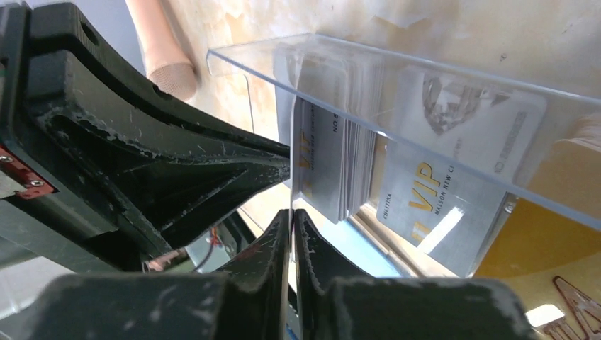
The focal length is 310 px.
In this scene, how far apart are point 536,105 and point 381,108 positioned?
58mm

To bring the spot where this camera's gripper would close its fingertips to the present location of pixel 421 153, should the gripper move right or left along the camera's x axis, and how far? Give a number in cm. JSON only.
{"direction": "right", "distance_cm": 5.7}

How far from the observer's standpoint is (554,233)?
0.08 m

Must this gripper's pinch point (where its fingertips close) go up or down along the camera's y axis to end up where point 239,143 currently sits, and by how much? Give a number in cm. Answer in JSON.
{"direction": "up", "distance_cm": 3.4}

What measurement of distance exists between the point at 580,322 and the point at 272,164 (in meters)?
0.13

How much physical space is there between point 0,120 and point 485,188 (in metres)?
0.15

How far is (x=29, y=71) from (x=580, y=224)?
143 mm

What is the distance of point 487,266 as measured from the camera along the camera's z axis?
98 mm

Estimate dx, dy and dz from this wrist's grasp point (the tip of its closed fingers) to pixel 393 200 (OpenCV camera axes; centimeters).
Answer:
(5.3, -0.5, 1.1)

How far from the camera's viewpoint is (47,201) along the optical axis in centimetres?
8.3

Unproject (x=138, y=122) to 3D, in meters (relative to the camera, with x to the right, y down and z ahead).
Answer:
(-0.054, -0.017, 0.101)

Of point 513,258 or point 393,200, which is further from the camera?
point 393,200

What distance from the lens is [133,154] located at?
0.10m

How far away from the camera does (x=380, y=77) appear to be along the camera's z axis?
0.14 meters

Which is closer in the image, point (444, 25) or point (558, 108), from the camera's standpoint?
point (558, 108)

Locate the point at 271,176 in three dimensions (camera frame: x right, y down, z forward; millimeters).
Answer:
(-16, 3, 166)

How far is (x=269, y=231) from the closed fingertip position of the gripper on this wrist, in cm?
4.0

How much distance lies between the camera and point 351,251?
8.80 inches

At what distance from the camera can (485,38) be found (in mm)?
106

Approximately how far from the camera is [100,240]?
116 mm

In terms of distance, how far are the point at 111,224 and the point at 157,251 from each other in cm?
4.5

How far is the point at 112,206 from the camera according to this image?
10.6 cm

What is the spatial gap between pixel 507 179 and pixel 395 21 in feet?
0.26

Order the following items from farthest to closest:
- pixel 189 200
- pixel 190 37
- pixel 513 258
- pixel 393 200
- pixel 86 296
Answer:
pixel 190 37
pixel 393 200
pixel 189 200
pixel 513 258
pixel 86 296

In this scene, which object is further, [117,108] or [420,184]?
[420,184]

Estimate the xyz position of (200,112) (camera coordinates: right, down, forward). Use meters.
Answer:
(-0.046, -0.027, 0.139)

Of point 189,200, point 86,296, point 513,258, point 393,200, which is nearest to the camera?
point 86,296
